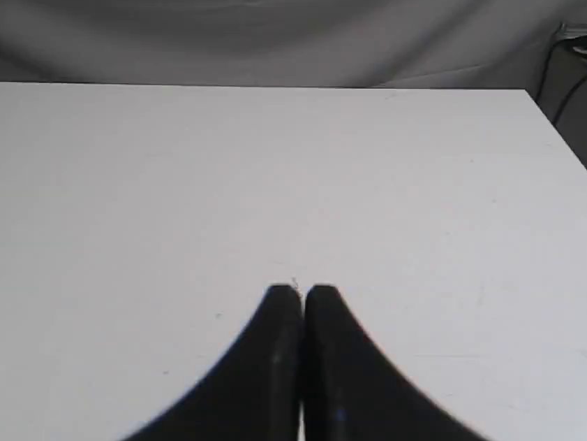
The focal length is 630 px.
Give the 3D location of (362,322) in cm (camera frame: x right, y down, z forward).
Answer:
(4.1, 6.0, 38.3)

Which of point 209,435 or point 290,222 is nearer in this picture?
point 209,435

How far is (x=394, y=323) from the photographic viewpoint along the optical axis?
1.253 feet

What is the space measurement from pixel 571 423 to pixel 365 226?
186 millimetres

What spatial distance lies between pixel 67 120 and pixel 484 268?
1.280 ft

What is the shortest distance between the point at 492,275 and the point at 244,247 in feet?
0.541

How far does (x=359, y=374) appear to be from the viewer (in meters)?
0.085

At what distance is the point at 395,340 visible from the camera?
37.2 centimetres

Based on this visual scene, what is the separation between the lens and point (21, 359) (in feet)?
1.172

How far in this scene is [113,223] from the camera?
0.458 metres

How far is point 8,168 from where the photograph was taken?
0.517 meters

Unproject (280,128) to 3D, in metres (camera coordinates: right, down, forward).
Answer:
(-0.011, -0.083, 0.578)

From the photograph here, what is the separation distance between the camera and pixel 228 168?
1.712 ft

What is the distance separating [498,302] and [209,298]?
7.00 inches

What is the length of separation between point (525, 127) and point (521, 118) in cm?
2.0

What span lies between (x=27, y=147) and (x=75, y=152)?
0.042 m

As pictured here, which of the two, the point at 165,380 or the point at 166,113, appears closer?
the point at 165,380

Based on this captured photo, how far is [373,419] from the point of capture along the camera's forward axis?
0.073 metres

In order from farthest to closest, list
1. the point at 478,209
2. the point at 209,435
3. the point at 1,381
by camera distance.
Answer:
the point at 478,209 > the point at 1,381 > the point at 209,435

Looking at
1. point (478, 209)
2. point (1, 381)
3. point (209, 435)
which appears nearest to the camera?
point (209, 435)

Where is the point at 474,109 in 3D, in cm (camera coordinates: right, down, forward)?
(17.6, -10.8, 61.5)

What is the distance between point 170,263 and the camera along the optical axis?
424 mm

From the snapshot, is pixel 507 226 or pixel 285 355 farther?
pixel 507 226
